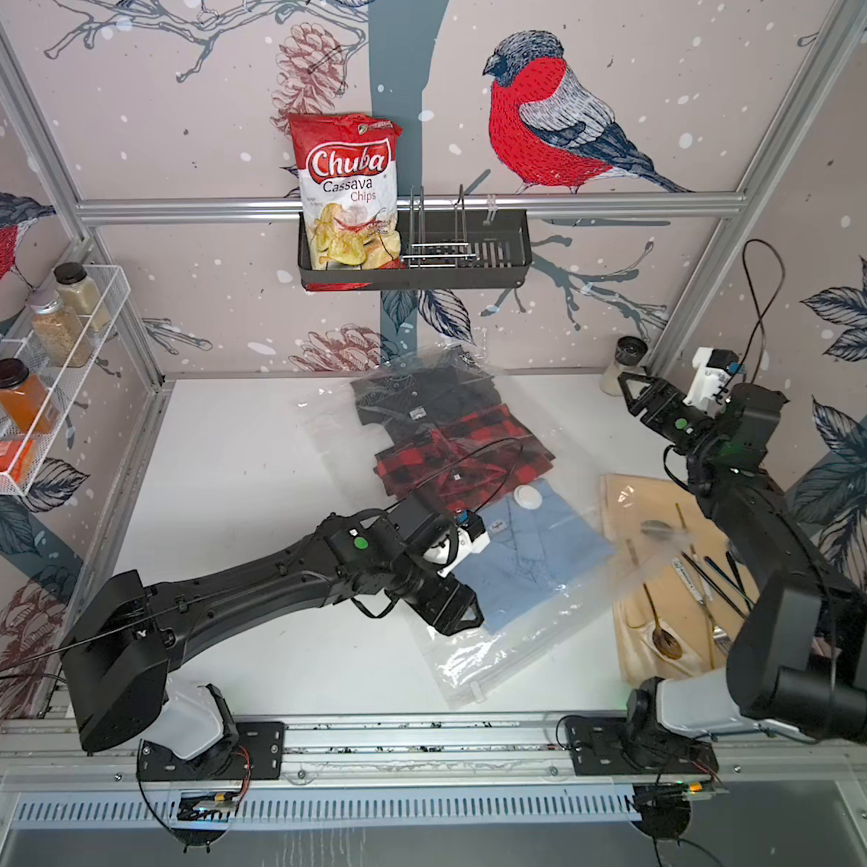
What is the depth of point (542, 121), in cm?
88.3
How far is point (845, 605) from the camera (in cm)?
45.4
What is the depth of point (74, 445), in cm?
97.6
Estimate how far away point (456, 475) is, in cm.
102.6
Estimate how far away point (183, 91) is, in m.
0.84
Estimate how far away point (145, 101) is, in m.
0.85
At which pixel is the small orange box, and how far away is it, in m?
(5, 456), 0.680 m
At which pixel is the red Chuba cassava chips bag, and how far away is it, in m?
(347, 165), 0.832 m
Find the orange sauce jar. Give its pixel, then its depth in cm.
(18, 391), 67.3 cm
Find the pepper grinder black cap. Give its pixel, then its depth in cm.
(629, 351), 111.6 cm
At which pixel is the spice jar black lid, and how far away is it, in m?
(68, 273), 0.817 m
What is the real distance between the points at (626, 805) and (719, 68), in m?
1.09
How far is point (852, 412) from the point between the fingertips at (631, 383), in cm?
29.6
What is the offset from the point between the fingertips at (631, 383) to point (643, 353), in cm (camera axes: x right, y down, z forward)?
15.4, -8.0, 26.9
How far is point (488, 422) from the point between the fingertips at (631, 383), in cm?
32.1
